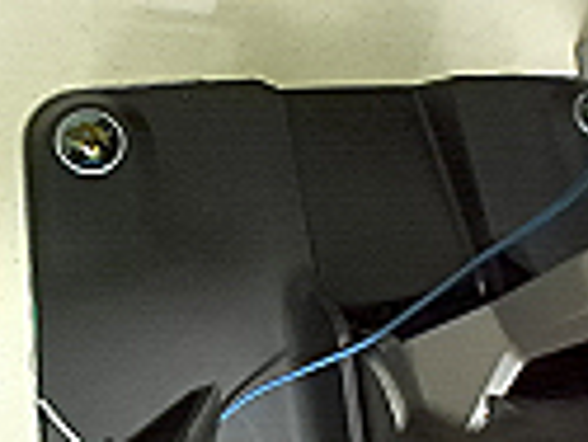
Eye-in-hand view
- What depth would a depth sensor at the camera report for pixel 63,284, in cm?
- 32.2 centimetres
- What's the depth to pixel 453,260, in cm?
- 44.8 centimetres
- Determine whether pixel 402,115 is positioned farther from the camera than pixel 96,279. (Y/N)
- Y
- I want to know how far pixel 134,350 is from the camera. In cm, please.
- 32.5 centimetres
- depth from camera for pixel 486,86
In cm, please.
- 47.3 centimetres
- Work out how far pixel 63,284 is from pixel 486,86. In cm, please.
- 45.9 centimetres
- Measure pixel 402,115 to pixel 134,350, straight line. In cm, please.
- 36.3 centimetres
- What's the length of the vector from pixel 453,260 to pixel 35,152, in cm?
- 39.9 centimetres
